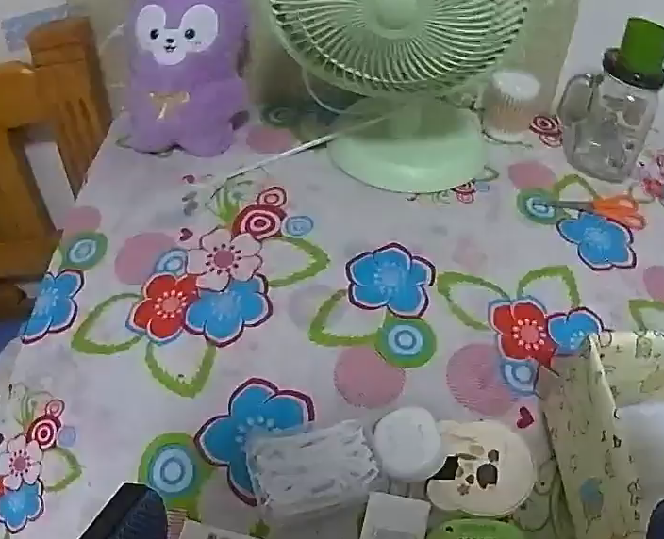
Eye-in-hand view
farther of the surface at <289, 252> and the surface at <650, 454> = the surface at <289, 252>
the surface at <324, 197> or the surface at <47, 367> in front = the surface at <47, 367>
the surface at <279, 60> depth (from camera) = 66 centimetres
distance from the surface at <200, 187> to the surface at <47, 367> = 24 centimetres
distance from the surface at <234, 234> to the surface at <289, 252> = 6 centimetres
